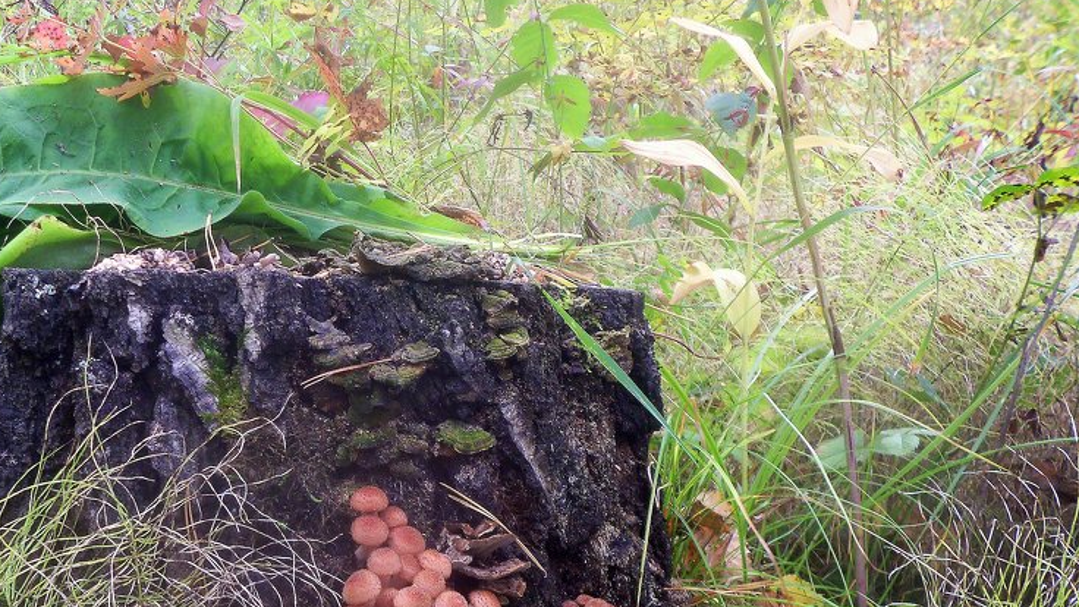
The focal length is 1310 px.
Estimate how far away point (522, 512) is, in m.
0.682
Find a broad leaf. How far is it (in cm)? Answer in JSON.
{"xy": [118, 167], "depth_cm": 73.1}
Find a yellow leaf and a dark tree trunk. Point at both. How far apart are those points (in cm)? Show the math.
Yellow leaf: at (686, 160), depth ≈ 74.1 cm
Dark tree trunk: at (383, 436), depth ≈ 65.0 cm
Offset in the image plane ≈ 23.5 cm
Depth offset = 74.1 − 65.0 = 9.1 cm
Total distance = √(offset in the image plane² + depth offset²) = √(23.5² + 9.1²) = 25.2 cm
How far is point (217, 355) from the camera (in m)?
0.639
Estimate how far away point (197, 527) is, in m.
0.653
